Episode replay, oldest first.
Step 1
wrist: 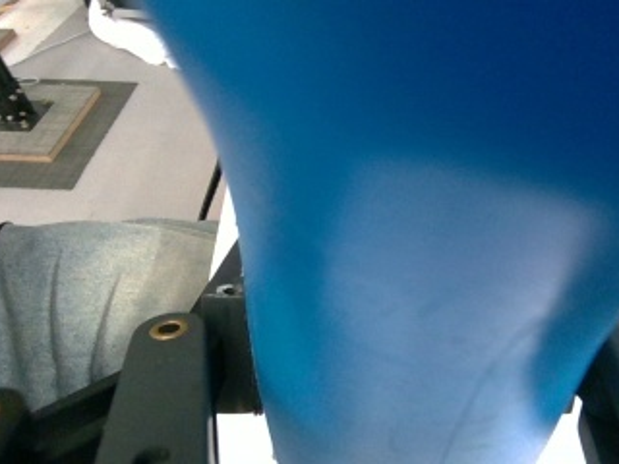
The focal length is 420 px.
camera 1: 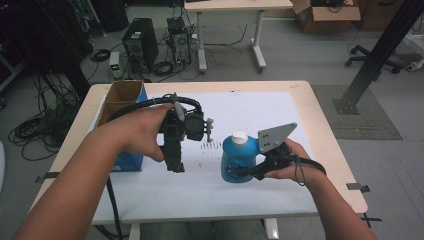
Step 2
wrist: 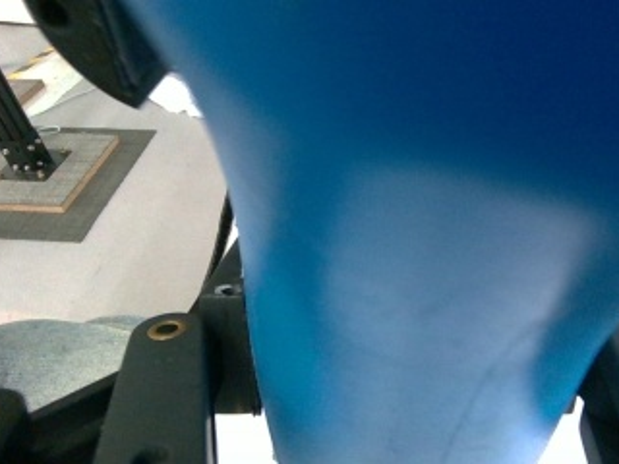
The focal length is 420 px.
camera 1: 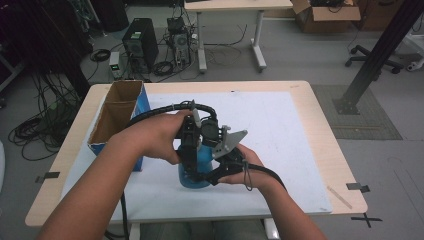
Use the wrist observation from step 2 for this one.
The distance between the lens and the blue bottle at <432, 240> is 5.0 cm.
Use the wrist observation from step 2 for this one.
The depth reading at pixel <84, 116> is 173.5 cm.
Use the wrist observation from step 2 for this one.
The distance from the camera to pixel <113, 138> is 156.4 cm.
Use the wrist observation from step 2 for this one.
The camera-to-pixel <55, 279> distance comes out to 113.4 cm.
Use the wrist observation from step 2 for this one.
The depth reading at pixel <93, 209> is 132.0 cm.
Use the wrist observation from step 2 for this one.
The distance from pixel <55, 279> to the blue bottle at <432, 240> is 128.1 cm.
